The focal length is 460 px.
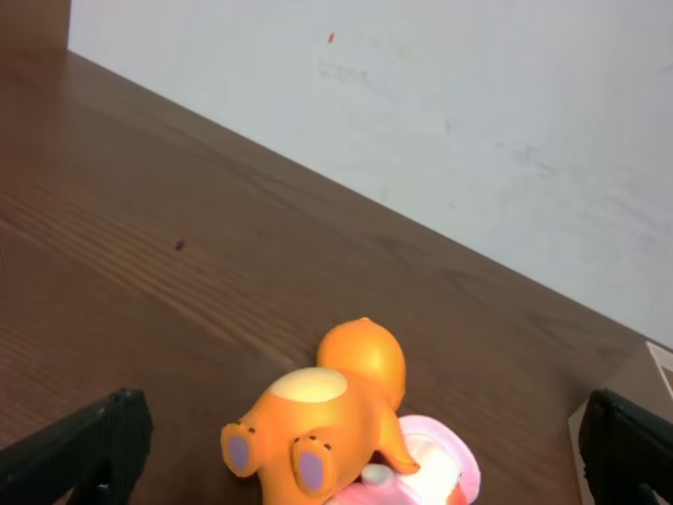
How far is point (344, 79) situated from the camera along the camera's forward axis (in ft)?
1.872

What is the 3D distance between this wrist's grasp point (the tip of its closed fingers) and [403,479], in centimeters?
16.0

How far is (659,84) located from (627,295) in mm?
267

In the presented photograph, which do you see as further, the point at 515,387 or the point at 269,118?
the point at 269,118

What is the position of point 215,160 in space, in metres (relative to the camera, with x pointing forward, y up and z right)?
(0.558, 0.111, -0.146)

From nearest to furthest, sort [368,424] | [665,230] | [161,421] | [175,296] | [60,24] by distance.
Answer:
[368,424], [161,421], [175,296], [665,230], [60,24]

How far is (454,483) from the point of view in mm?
237

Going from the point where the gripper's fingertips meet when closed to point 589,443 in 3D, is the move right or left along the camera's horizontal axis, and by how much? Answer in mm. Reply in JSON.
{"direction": "right", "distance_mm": 46}

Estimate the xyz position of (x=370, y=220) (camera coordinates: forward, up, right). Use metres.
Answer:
(0.581, 0.040, 0.044)

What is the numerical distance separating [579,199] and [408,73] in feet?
0.862

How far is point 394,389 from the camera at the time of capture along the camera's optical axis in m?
0.283

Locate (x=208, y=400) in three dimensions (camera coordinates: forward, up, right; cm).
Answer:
(28.7, -9.2, -8.0)

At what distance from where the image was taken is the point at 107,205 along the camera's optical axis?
1.347 feet

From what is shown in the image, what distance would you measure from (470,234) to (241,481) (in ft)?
1.495

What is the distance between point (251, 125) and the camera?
2.088ft

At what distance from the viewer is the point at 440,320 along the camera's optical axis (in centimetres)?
45.3

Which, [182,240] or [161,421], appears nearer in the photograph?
[161,421]

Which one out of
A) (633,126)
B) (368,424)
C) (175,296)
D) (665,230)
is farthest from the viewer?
(665,230)

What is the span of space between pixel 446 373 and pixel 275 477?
0.215 metres

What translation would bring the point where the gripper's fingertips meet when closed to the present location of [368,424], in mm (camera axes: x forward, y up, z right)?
(135, -53, 12)

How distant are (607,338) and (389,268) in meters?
0.306

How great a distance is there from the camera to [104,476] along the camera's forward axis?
0.088m

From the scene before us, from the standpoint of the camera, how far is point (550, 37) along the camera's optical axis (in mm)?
485

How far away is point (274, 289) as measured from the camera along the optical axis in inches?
15.70

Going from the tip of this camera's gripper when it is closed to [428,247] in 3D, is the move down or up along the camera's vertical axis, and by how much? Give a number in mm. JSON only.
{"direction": "up", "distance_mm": 40}

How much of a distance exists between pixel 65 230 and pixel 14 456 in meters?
0.343
